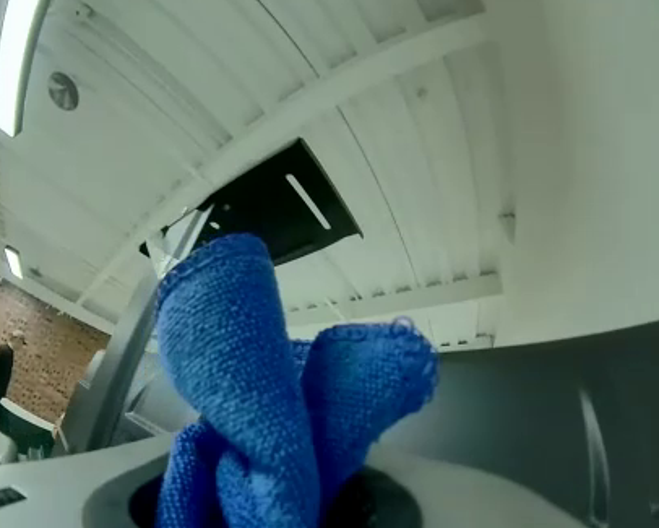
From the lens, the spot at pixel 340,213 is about 0.216 m away.
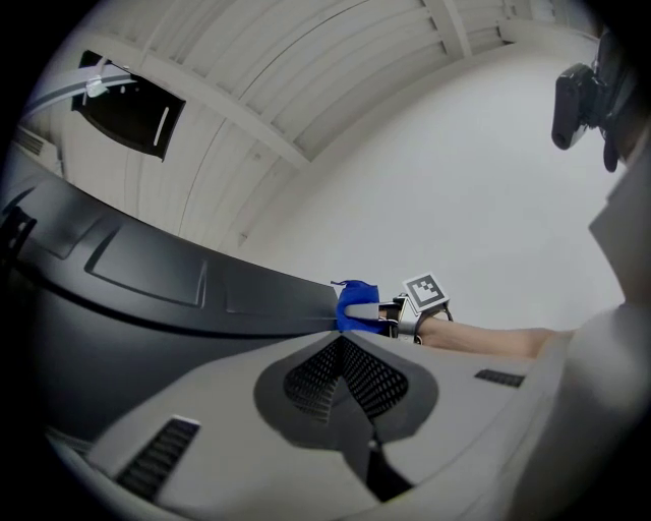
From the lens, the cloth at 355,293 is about 0.305 m away.
